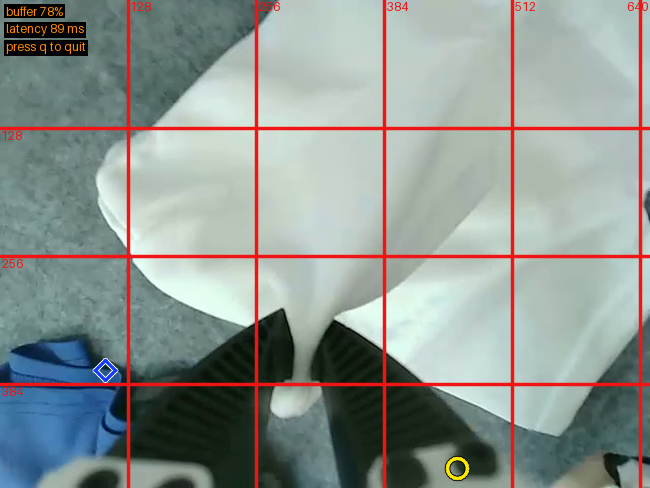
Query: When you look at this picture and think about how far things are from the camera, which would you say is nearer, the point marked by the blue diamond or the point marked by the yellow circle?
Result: the point marked by the yellow circle
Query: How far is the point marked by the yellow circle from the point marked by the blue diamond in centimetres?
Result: 24.8 cm
